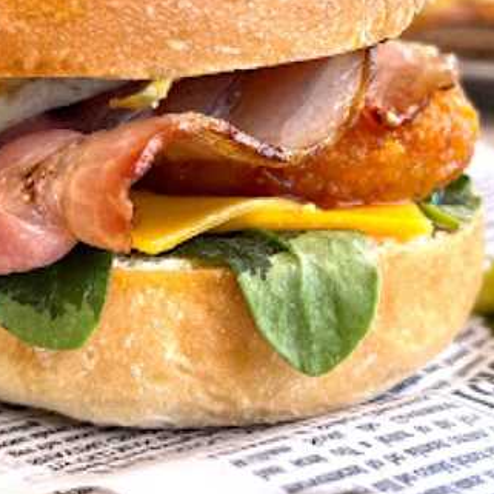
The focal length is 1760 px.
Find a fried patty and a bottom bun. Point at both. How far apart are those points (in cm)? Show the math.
Fried patty: pixel (350, 162), depth ≈ 33.1 cm
Bottom bun: pixel (174, 336), depth ≈ 30.8 cm
Difference across the image ≈ 4.4 cm
Depth difference = 33.1 - 30.8 = 2.3 cm
Distance = sqrt(difference across the image^2 + depth difference^2) = sqrt(4.4^2 + 2.3^2) = 5.0 cm
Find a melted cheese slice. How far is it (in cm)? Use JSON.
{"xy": [259, 216], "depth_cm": 31.8}
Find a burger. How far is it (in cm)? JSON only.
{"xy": [110, 116], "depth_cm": 33.3}
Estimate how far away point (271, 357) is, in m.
0.31
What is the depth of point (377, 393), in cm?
32.6
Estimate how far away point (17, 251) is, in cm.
30.5
